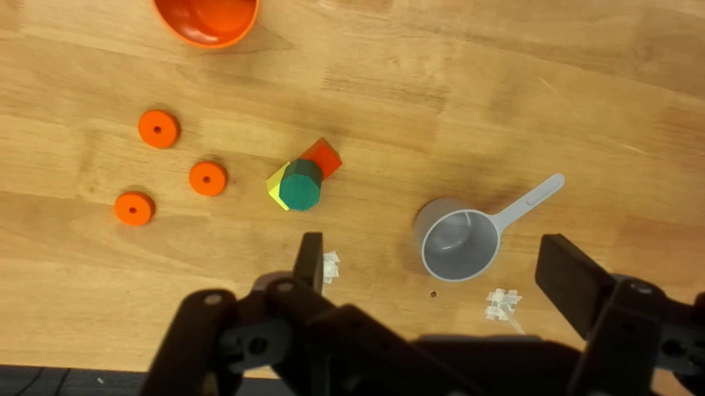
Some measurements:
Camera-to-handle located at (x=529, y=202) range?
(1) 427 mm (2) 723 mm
(1) 427 mm
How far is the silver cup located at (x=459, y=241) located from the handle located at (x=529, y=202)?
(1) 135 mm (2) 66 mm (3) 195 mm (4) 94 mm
(4) 94 mm
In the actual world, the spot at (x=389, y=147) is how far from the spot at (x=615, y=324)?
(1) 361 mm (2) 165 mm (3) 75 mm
(1) 361 mm
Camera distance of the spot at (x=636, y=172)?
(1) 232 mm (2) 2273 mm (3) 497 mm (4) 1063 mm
(3) 497 mm
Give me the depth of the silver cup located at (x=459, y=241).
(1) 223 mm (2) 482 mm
(2) 482 mm
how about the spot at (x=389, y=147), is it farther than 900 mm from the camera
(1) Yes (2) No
(2) No
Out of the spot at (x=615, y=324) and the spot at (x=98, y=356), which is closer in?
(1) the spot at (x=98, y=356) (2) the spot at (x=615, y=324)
(2) the spot at (x=615, y=324)
